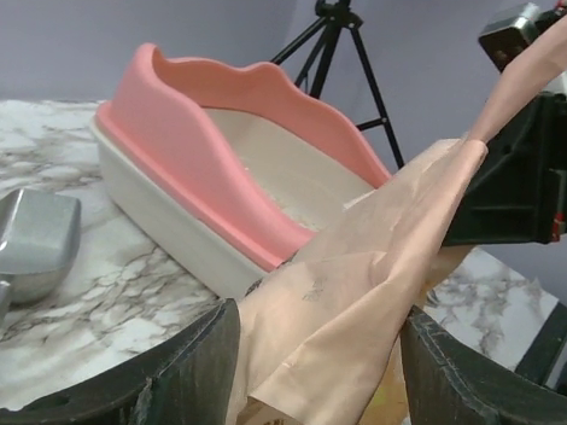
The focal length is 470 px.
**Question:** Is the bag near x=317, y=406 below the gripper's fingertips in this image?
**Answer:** yes

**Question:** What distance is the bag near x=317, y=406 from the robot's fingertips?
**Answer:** ~1.1 in

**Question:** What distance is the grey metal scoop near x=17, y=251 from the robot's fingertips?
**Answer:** ~14.8 in

